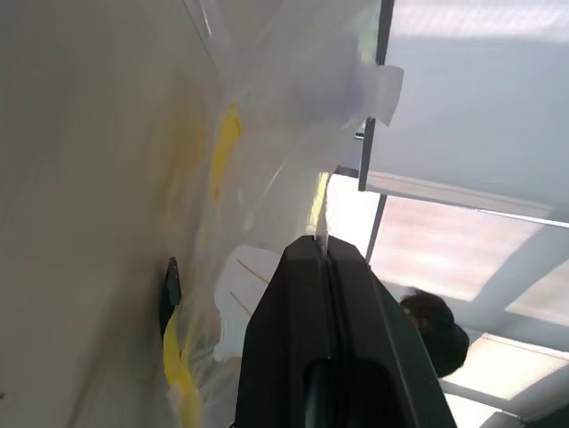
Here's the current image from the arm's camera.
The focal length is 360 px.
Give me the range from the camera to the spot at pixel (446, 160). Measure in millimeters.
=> The camera sees the spot at pixel (446, 160) at a depth of 1098 mm.
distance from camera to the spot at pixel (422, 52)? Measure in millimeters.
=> Measured from the camera, the spot at pixel (422, 52) is 844 mm away.
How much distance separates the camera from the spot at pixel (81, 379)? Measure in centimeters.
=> The z-distance from the camera to the spot at pixel (81, 379) is 17.7 cm.
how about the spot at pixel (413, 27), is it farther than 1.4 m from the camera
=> No
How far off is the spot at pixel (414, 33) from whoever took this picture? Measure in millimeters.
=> The spot at pixel (414, 33) lies at roughly 812 mm from the camera.
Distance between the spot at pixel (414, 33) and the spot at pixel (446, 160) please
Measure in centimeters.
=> Going straight from the spot at pixel (414, 33) to the spot at pixel (446, 160) covers 42.4 cm.
